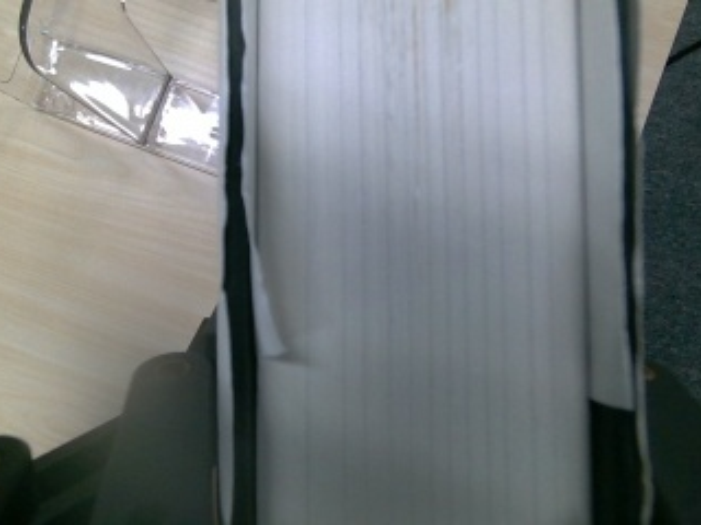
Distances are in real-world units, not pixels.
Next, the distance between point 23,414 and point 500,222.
~32.6 centimeters
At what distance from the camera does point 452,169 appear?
Around 6.5 centimeters.
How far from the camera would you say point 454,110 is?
Maybe 6.5 centimeters.
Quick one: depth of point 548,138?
Looks like 6.5 centimeters.
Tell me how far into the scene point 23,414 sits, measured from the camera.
Estimated at 28.2 centimeters.
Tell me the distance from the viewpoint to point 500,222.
Somewhere near 6.5 centimeters.
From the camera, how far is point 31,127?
The camera is 28.2 centimeters from point 31,127.
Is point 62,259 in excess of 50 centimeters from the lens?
no
